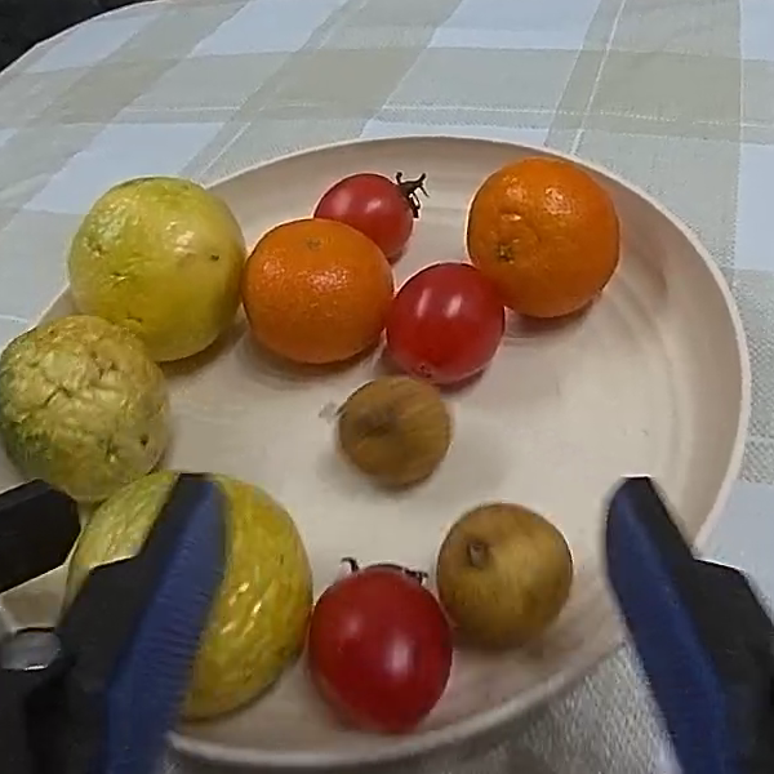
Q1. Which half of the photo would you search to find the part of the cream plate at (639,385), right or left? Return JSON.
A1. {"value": "right"}

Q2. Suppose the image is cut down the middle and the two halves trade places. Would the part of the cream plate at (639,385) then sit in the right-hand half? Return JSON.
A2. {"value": "no"}

